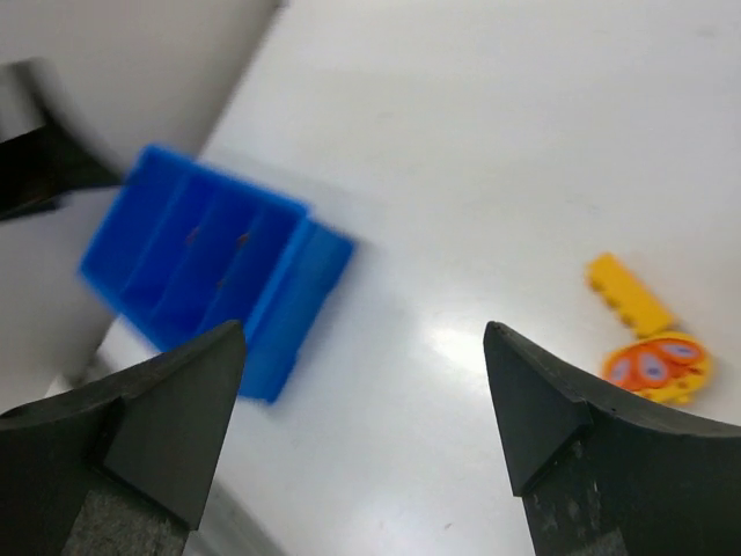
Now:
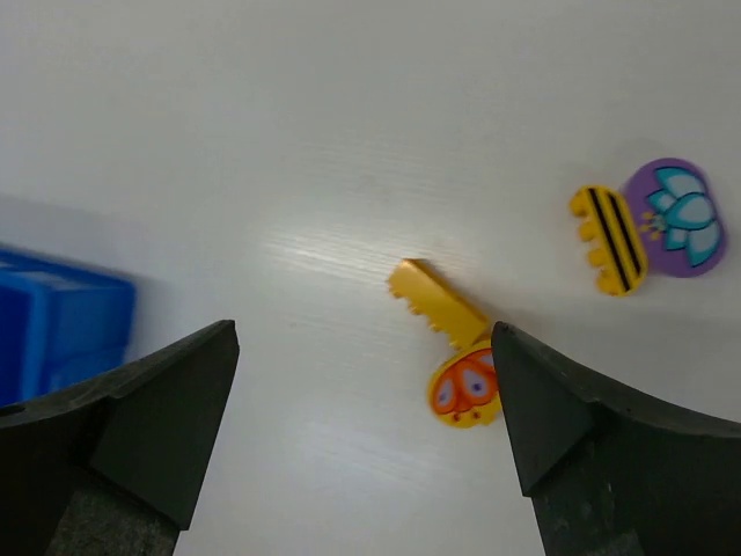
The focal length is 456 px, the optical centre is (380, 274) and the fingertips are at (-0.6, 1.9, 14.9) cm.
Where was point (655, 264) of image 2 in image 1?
out of view
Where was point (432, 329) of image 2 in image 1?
[619, 313]
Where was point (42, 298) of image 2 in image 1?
[306, 222]
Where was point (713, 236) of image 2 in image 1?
out of view
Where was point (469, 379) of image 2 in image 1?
[647, 362]
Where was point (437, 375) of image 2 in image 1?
[614, 353]
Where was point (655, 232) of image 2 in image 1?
out of view
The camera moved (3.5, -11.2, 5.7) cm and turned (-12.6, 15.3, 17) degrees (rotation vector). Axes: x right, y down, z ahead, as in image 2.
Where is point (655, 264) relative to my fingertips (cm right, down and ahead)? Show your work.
Match in image 1: out of view, so can't triangulate
Depth by eye ~ 23.5 cm
Right of the camera = (x - centre x) * depth / focal length = (655 - 380) * 23.5 / 456 = 14.2 cm
Down from the camera = (y - centre y) * depth / focal length = (264 - 274) * 23.5 / 456 = -0.5 cm
From the fingertips = (right, down, depth) - fingertips = (14.2, -0.5, 23.5) - (-0.6, 1.9, 14.9) = (14.8, -2.4, 8.6) cm
Would the fingertips close on that exact spot? no
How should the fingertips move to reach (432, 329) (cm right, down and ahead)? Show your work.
Match in image 1: (619, 313)
Lens distortion: small
Corrected for the turn = (619, 313) rotated by (12.6, -15.3, -17) degrees = (471, 165)
Parallax in y = 165 - 329 = -164 px
Pixels from centre = 165 - 274 = -109 px
Depth = (focal length * move down - pixels from centre * move ahead) / parallax = (456 * (-11.2) - (-109) * 5.7) / (-164) = (-5107.2 - (-621.3)) / (-164) = -4485.9 / (-164) = 27.4 cm
Right of the camera = (x - centre x) * depth / focal length = (432 - 380) * 27.4 / 456 = 3.1 cm
Down from the camera = (y - centre y) * depth / focal length = (329 - 274) * 27.4 / 456 = 3.3 cm
From the fingertips = (right, down, depth) - fingertips = (3.1, 3.3, 27.4) - (-0.6, 1.9, 14.9) = (3.7, 1.4, 12.5) cm
Would the fingertips close on that exact spot? no
